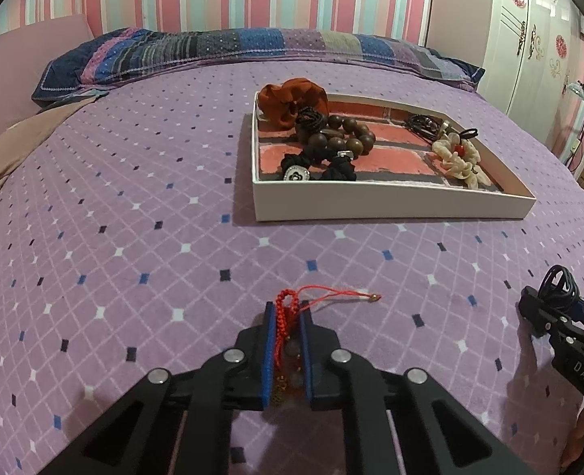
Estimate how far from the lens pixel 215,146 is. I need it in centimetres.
26.3 cm
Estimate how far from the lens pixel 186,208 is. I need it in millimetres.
188 mm
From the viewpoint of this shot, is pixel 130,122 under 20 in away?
yes
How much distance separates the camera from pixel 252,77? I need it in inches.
20.8 in
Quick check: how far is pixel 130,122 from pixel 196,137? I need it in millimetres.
185 mm
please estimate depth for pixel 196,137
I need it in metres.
0.283 m
